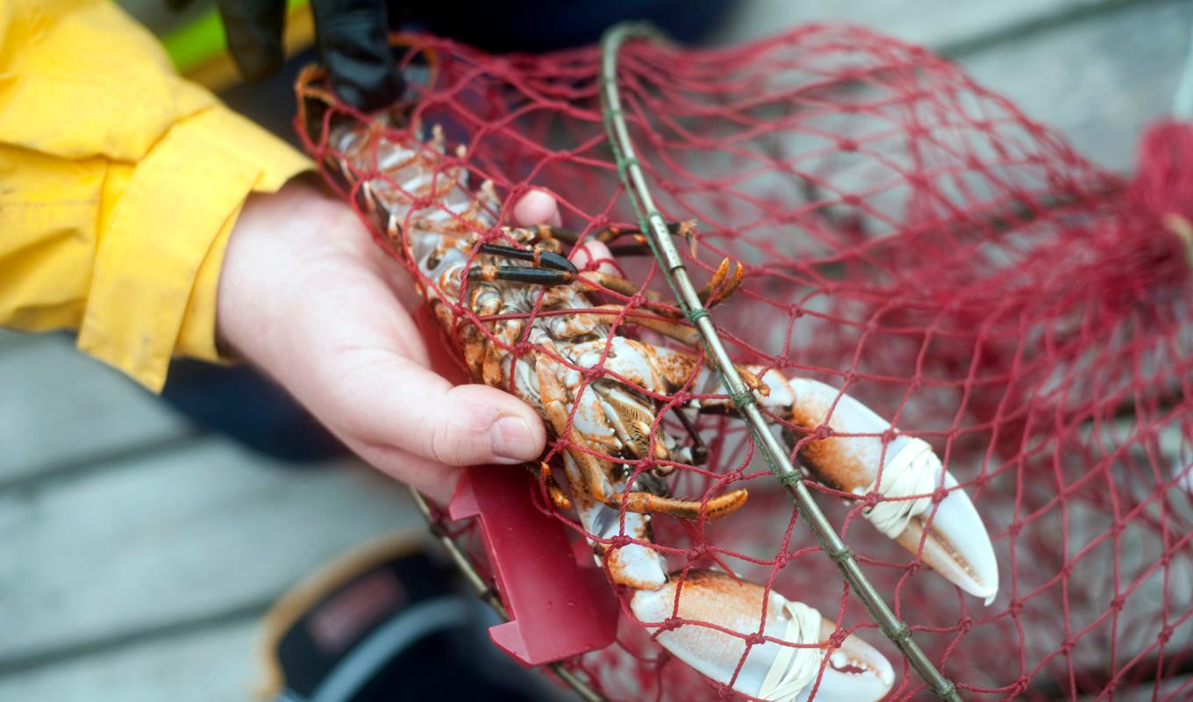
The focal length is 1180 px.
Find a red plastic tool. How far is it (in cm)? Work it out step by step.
Location: (529, 554)
Endpoints: (417, 315), (576, 655)
Apparent size = √((576 - 417)² + (655 - 315)²) = 375 px
Actual size ≈ 11.5 cm
Distance = focal length · actual size / apparent size = 1180 · 11.5 / 375 = 36.2 cm
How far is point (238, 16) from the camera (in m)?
0.436
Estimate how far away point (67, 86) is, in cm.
40.4
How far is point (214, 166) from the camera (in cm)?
40.5
